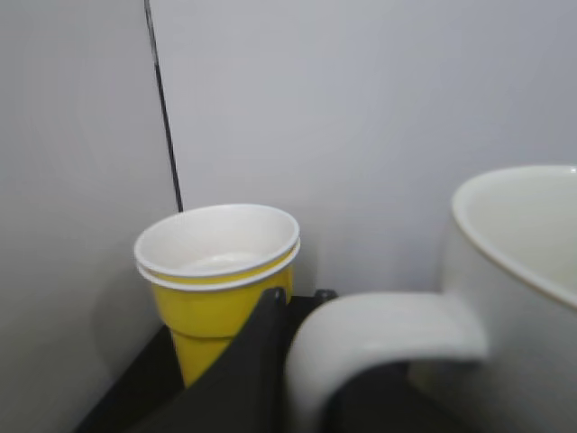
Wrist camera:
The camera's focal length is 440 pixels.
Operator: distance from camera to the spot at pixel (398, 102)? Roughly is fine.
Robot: It's roughly 436 mm from the lens.
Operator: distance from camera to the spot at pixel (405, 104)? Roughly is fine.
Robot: It's roughly 435 mm from the lens.
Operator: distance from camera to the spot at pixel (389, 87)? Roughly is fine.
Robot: It's roughly 434 mm from the lens.
